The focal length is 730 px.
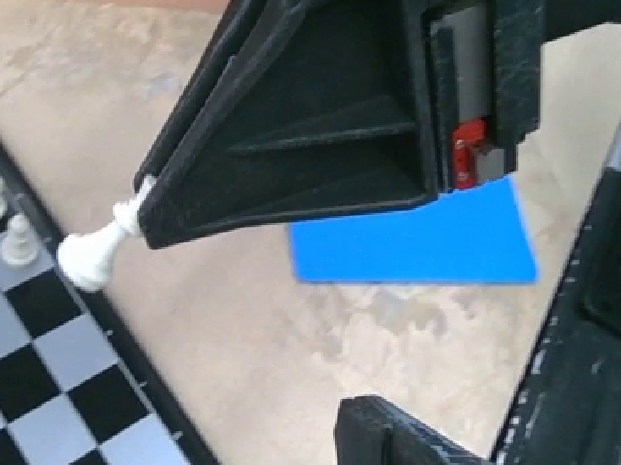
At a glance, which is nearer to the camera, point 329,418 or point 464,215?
point 329,418

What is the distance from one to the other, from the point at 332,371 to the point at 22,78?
26.3 cm

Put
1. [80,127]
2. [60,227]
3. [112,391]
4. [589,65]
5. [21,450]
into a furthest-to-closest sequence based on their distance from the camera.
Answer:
[589,65]
[80,127]
[60,227]
[112,391]
[21,450]

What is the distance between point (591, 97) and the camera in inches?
23.40

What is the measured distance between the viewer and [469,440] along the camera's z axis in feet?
1.361

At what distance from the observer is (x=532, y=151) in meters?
0.545

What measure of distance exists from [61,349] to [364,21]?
0.244m

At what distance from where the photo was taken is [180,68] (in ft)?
1.601

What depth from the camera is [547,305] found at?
1.575 ft

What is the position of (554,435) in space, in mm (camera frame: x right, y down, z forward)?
(134, 115, 429)

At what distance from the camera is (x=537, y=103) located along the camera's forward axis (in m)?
0.183

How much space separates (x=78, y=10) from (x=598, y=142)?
14.95 inches

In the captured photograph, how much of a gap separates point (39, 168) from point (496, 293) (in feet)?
0.947

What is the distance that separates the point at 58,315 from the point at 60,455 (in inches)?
2.86

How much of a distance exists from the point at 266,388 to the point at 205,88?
227 mm

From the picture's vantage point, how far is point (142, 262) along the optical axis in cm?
40.5

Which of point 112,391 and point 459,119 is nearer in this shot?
point 459,119

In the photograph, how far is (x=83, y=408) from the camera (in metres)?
0.336

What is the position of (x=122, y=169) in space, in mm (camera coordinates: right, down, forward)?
(-114, -38, 432)

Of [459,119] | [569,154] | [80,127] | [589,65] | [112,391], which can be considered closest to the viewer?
[459,119]

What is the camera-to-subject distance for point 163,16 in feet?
1.663

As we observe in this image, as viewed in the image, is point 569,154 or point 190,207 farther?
point 569,154

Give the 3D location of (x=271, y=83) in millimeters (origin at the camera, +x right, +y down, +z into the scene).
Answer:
(-10, -37, 184)
